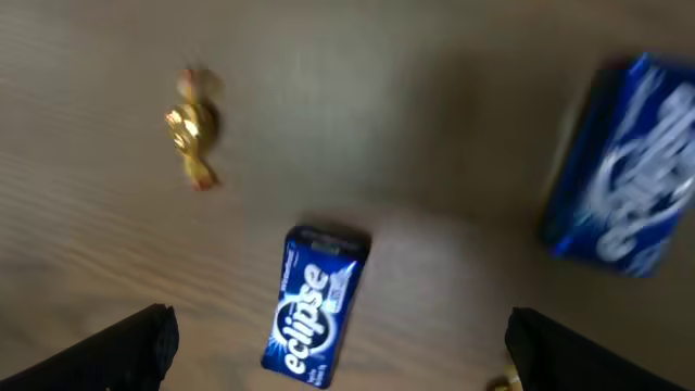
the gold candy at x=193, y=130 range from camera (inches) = 7
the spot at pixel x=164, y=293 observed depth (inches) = 8
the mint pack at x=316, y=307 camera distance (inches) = 7
